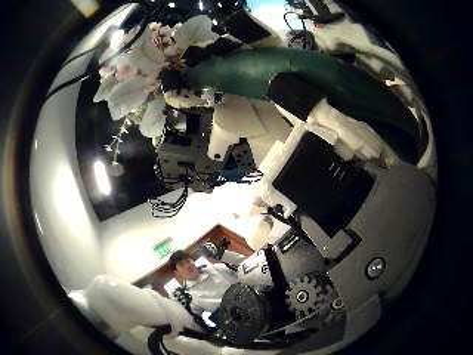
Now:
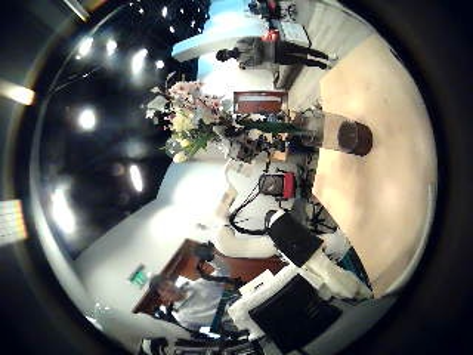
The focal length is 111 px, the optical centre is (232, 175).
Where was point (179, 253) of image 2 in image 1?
[207, 236]
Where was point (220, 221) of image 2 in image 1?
[260, 214]
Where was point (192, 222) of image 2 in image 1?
[228, 210]
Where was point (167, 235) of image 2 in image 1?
[201, 217]
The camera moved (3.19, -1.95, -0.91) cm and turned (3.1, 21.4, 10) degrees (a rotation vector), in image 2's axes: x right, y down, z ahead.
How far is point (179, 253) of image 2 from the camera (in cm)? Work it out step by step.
In image 1: (207, 236)
Lens distortion: too large to triangulate
Depth ≈ 131.7 cm
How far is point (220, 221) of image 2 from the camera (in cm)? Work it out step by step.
In image 1: (260, 214)
Lens distortion: small
Without the rotation = (260, 214) rotated by (-3.1, -21.4, -10) degrees = (225, 218)
Parallax in x = 225 − 220 = 5 px, too small to triangulate
Depth ≈ 51.9 cm
